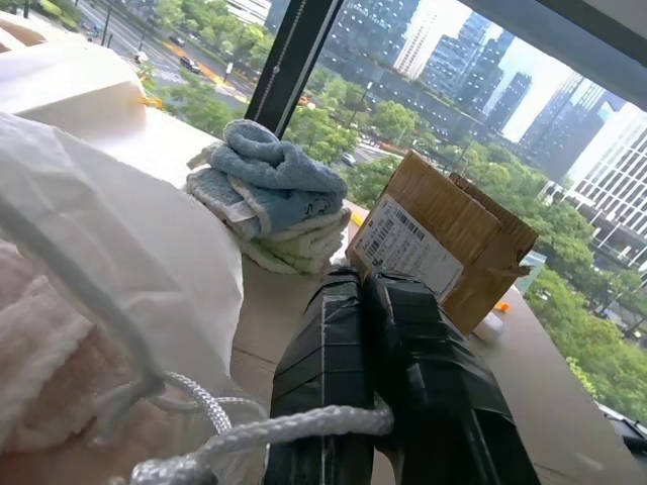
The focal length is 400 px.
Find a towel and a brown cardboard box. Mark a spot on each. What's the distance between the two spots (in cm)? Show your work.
Towel: pixel (261, 184), depth ≈ 35.9 cm
Brown cardboard box: pixel (432, 227), depth ≈ 37.0 cm
Gap in the image plane ≈ 16.2 cm
Depth gap = 37.0 − 35.9 = 1.1 cm
Total distance = √(gap in the image plane² + depth gap²) = √(16.2² + 1.1²) = 16.2 cm
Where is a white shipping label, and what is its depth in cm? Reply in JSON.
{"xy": [394, 243], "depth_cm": 40.4}
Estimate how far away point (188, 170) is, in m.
0.42
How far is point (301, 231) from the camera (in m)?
0.37
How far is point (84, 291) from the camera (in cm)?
11.2
